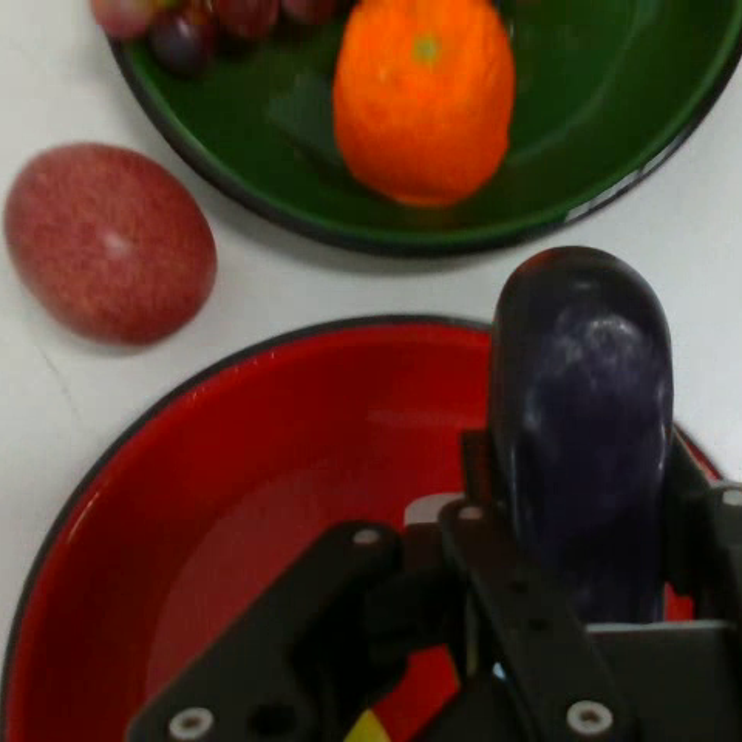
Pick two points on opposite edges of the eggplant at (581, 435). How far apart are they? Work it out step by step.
Actual size ≈ 3.3 cm
Opposite edges: (490, 435), (671, 435)
Size in pixels = 671 − 490 = 181 px
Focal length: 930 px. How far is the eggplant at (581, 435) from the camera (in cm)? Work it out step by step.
Depth = focal length × actual size / size in pixels = 930 × 3.3 / 181 = 17.0 cm
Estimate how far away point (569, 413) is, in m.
0.16
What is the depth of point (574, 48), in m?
0.33
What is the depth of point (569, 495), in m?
0.17
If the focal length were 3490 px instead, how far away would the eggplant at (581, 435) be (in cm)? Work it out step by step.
Depth = focal length × actual size / size in pixels = 3490 × 3.3 / 181 = 63.6 cm
